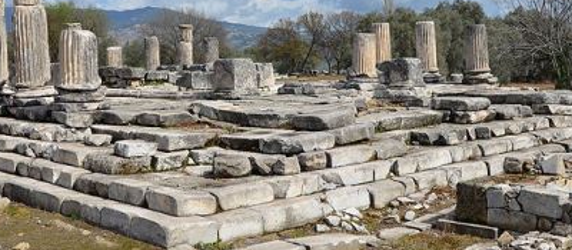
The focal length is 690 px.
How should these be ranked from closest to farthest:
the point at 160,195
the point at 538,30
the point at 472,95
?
1. the point at 160,195
2. the point at 472,95
3. the point at 538,30

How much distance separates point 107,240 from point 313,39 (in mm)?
51626

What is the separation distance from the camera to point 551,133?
12.3m

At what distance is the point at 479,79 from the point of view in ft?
77.0

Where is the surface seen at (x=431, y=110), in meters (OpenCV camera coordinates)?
(2.61, -0.26, 12.67)

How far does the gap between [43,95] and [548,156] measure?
949cm

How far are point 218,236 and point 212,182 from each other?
1.35 meters

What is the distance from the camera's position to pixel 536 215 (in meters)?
7.00

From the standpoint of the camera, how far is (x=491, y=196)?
24.2 ft

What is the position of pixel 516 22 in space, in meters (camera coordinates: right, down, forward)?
(8.77, -3.92, 26.91)

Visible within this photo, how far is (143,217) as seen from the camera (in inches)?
264

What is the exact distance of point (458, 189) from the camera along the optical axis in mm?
7583

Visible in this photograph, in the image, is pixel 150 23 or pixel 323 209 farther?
pixel 150 23

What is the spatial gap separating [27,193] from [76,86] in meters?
4.04

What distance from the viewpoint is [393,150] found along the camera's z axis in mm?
9500

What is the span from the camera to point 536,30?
24812 mm

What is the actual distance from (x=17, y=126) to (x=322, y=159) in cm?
588

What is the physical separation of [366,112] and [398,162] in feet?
12.8

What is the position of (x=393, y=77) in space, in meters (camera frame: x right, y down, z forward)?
(2.89, -1.27, 18.78)

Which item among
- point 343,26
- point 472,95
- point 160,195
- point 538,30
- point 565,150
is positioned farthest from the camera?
point 343,26

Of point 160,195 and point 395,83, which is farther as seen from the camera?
point 395,83

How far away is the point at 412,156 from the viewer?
31.4 ft
